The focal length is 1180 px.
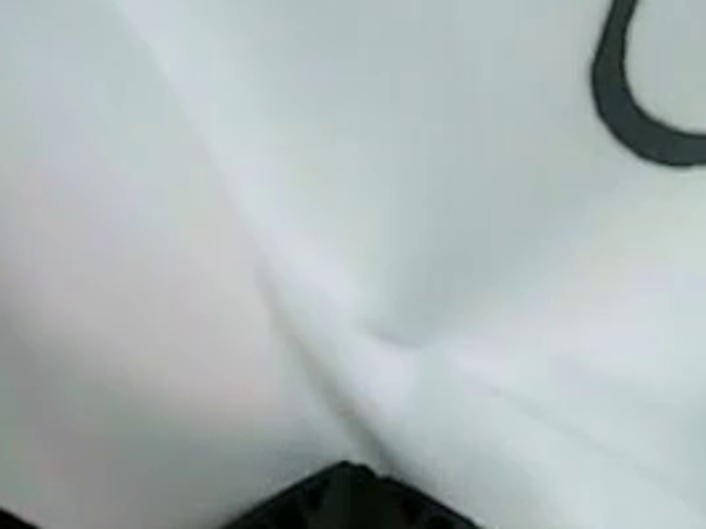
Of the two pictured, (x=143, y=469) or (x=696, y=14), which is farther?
(x=143, y=469)

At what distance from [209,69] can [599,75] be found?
36mm

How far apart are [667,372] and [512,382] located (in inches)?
0.64

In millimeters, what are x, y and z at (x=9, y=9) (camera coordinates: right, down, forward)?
(-31, -23, 113)

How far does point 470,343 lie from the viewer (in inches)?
4.82

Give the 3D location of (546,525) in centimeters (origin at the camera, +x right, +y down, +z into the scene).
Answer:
(2.1, 2.9, 12.9)

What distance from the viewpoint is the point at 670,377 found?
0.121m

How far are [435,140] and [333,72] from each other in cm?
1.1

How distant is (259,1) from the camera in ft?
0.346

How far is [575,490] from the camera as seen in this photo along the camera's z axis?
0.127 m

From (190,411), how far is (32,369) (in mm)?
17

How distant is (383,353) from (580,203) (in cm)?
2.7

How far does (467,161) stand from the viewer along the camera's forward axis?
0.111 meters

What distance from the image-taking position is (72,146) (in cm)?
11.8

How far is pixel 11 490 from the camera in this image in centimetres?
13.7

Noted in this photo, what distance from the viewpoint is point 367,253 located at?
12.0cm

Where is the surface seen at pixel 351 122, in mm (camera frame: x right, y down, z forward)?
(0, -13, 112)

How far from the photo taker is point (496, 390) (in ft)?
0.406
